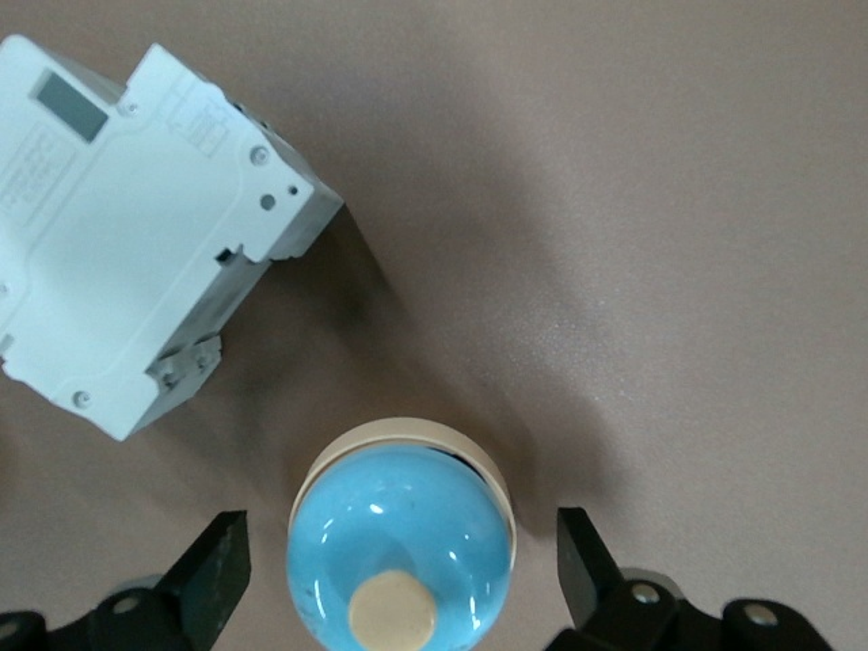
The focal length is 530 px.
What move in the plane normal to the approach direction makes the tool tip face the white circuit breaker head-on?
left 1.9 inches and up 3.6 inches

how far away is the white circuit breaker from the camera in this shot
around 4.3 inches

